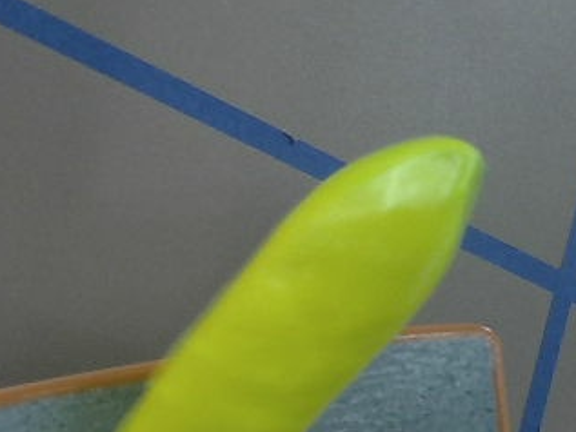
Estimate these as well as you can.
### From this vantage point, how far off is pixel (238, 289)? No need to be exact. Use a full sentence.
Pixel (238, 289) sits 0.21 meters from the camera.

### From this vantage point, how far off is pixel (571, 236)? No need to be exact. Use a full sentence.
Pixel (571, 236) sits 0.35 meters from the camera.

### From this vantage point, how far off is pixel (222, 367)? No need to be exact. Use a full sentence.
Pixel (222, 367) sits 0.20 meters from the camera.

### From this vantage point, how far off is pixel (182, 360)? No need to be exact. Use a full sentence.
Pixel (182, 360) sits 0.21 meters from the camera.

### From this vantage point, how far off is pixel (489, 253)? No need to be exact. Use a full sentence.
Pixel (489, 253) sits 0.33 meters from the camera.

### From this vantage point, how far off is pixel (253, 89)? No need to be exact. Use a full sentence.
Pixel (253, 89) sits 0.30 meters from the camera.

